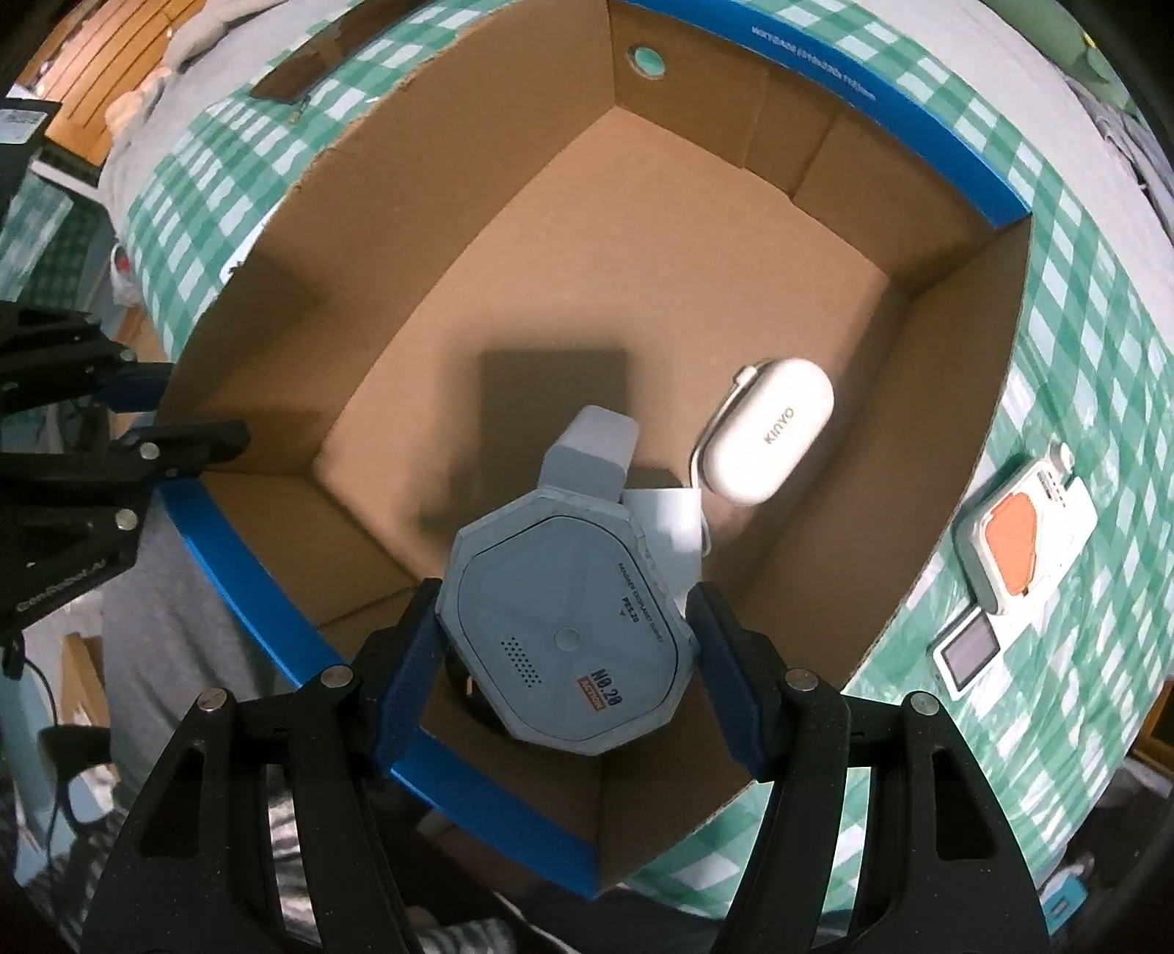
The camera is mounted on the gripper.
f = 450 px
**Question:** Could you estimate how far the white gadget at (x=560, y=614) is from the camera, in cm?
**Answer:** 10.1

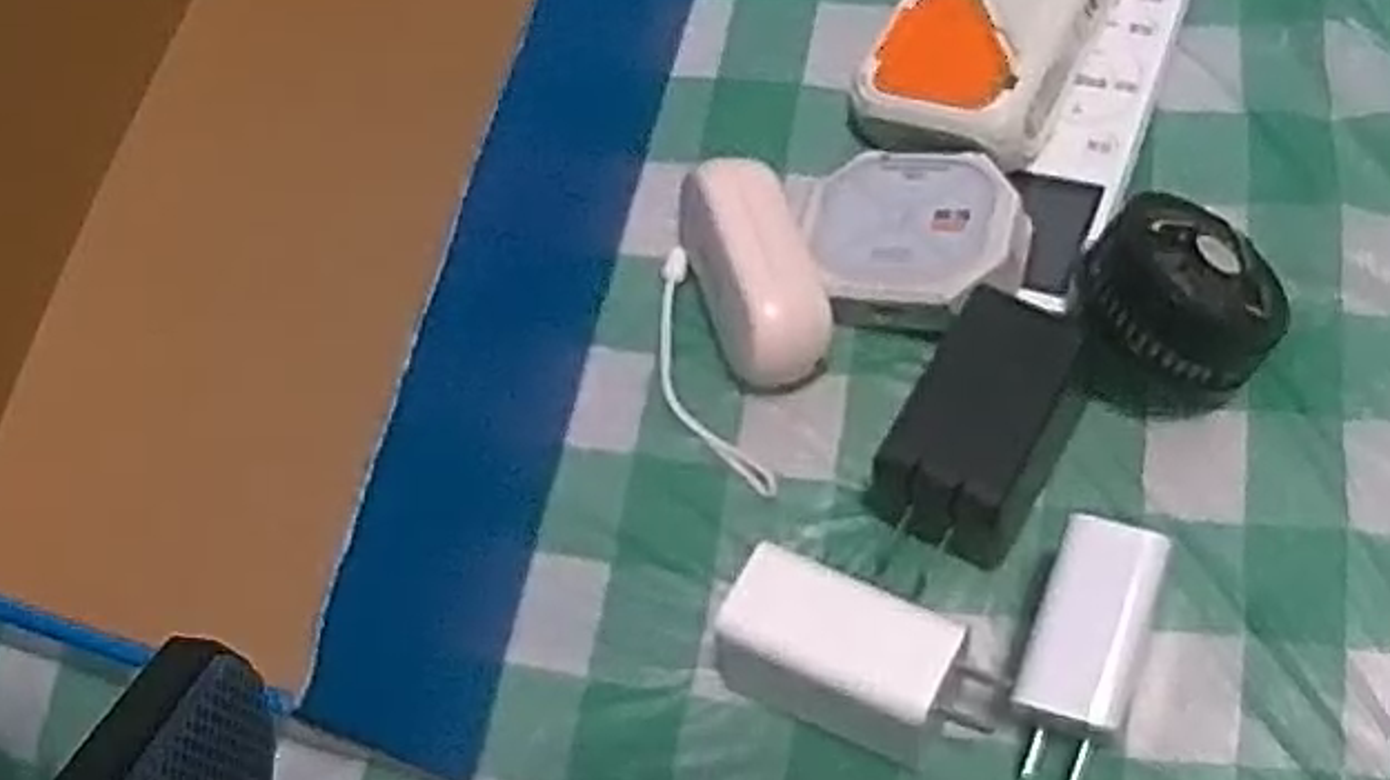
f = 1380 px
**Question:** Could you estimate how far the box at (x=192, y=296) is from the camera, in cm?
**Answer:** 44.9

